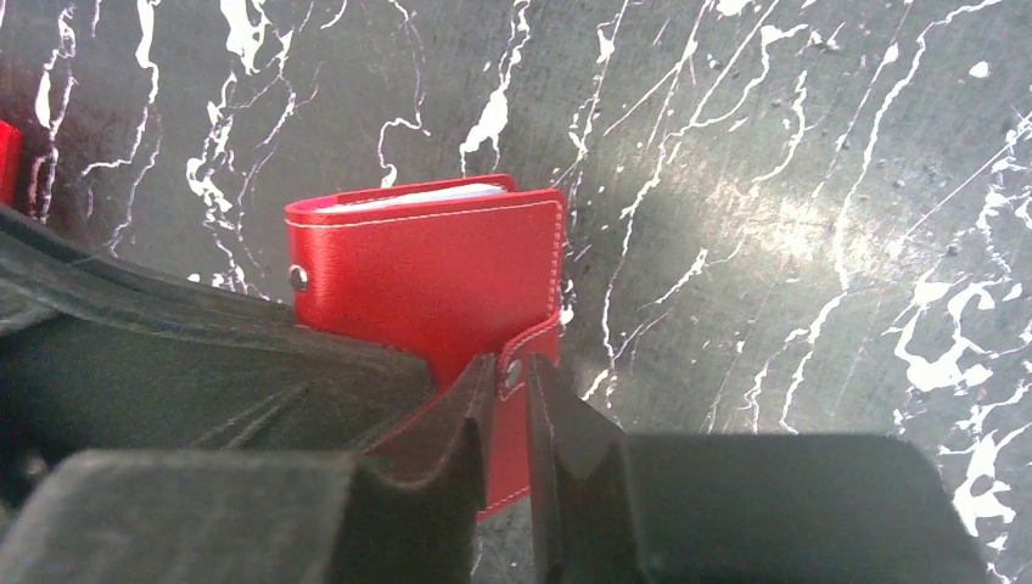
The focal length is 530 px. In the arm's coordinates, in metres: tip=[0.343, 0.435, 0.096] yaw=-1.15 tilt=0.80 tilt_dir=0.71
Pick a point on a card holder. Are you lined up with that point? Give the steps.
Card holder: at (426, 275)
Spot straight below the gripper: (514, 361)
Gap right in the picture ≈ -0.016 m
Gap up in the picture ≈ 0.027 m
Picture right, in the arm's axes = (cos(yaw), sin(yaw)) = (cos(-1.15), sin(-1.15)) = (0.408, -0.913)
Picture up, in the arm's axes = (-sin(yaw), cos(yaw)) = (0.913, 0.408)
Move = gap right × picture right + gap up × picture up = -0.016 × (0.408, -0.913) + 0.027 × (0.913, 0.408) = (0.018, 0.026) m
Goal = tip + move = (0.343, 0.435) + (0.018, 0.026) = (0.361, 0.461) m
Length of the move = √(0.018² + 0.026²) = 0.032 m
Lined up (within 0.02 m)? 0.032 ≥ 0.02, so no
